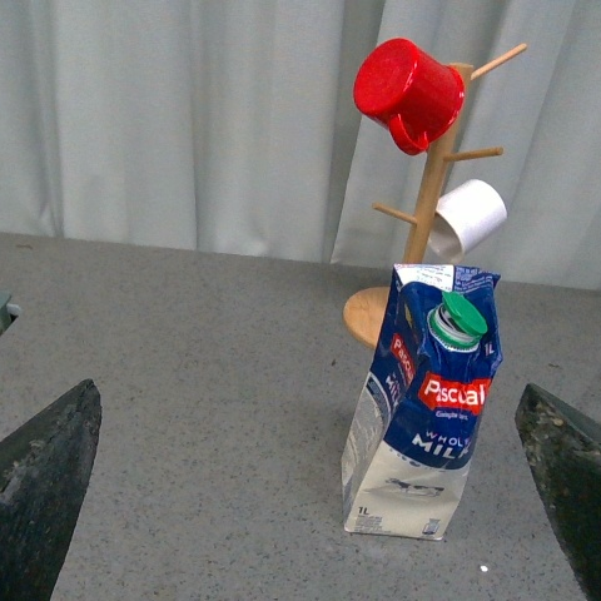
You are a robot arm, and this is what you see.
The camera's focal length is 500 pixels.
can u tell if the red cup at pixel [411, 93] is left or right of gripper
Answer in a sentence. The red cup at pixel [411, 93] lies to the gripper's right.
Determine the axial distance between the fingertips and the red cup at pixel [411, 93]. Answer in a sentence. The forward distance from the fingertips along the tool axis to the red cup at pixel [411, 93] is 35.0 centimeters.
